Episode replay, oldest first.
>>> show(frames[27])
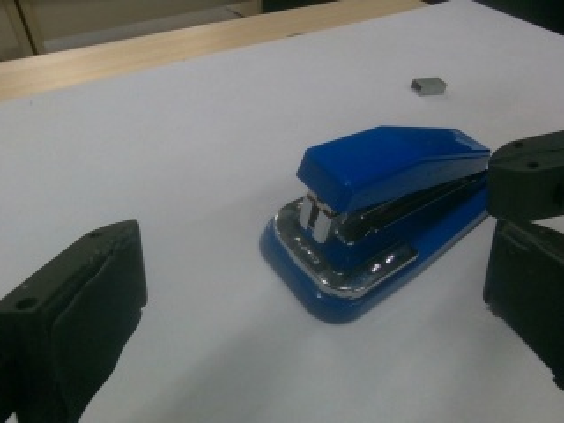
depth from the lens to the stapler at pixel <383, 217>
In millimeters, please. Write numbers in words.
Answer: one hundred sixty millimetres
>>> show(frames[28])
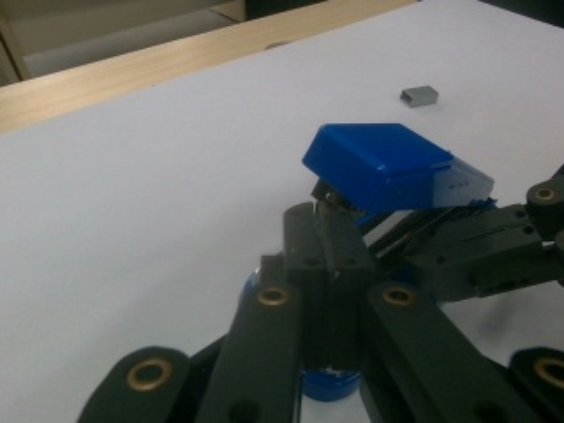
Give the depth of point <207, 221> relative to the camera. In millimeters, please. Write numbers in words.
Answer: one hundred eighty-seven millimetres
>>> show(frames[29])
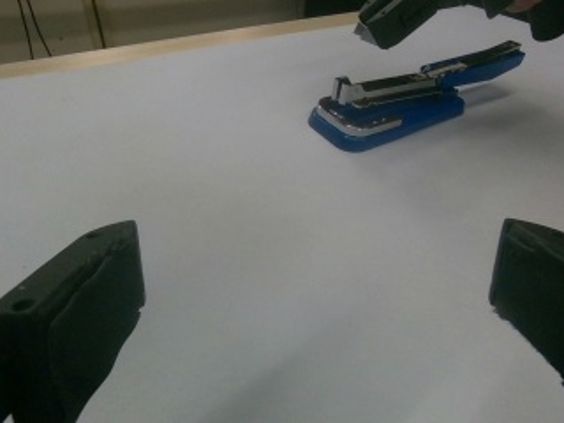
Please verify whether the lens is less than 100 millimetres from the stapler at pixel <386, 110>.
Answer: no
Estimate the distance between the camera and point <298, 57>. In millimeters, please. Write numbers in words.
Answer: three hundred ninety-five millimetres
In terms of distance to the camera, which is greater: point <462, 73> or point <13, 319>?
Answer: point <462, 73>
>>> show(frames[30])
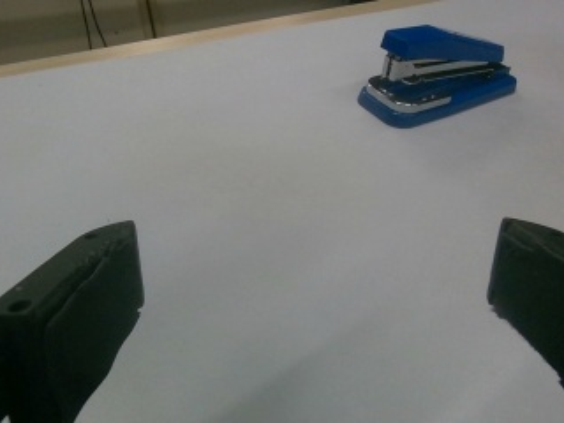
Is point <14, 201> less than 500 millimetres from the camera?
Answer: yes
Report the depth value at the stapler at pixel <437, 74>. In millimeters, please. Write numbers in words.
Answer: two hundred eighty-nine millimetres
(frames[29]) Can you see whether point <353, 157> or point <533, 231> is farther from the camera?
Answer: point <353, 157>
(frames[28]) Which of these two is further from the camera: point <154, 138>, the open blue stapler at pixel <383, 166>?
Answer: point <154, 138>
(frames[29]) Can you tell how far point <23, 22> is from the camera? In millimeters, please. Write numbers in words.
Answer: one thousand one hundred thirty-three millimetres
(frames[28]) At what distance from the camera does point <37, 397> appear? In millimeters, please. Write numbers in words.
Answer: one hundred twenty-eight millimetres
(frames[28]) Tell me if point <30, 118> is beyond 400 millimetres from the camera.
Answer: no
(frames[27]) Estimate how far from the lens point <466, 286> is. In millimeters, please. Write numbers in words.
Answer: one hundred seventy-four millimetres
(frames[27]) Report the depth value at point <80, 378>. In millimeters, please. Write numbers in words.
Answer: sixty-five millimetres
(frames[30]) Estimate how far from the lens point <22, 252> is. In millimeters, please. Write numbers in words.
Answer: one hundred ninety-one millimetres
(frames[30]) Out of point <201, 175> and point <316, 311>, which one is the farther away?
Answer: point <201, 175>
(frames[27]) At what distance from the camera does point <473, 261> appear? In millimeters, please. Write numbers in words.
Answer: one hundred eighty-four millimetres
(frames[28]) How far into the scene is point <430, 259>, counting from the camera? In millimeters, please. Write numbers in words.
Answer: one hundred nineteen millimetres
